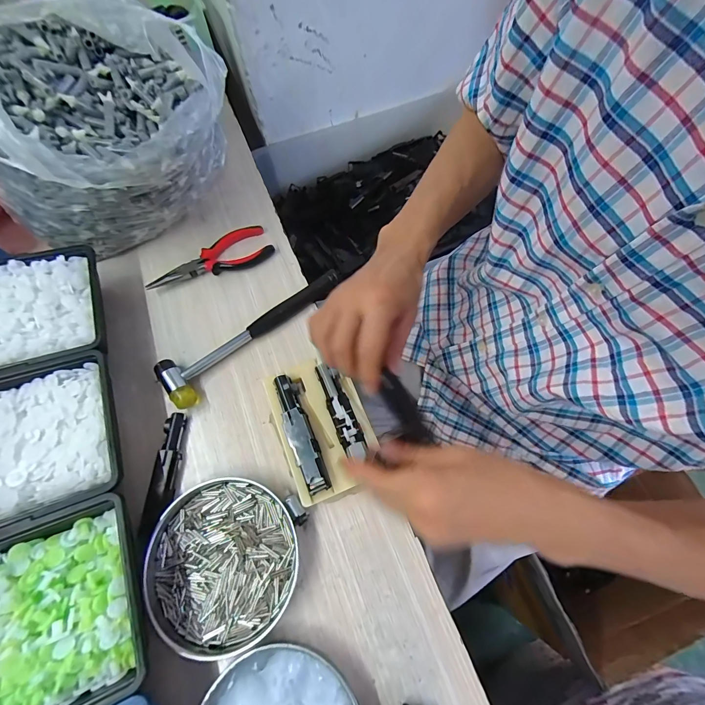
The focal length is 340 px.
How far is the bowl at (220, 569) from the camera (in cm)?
31.2
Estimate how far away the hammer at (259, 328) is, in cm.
40.0
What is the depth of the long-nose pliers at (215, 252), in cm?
44.5
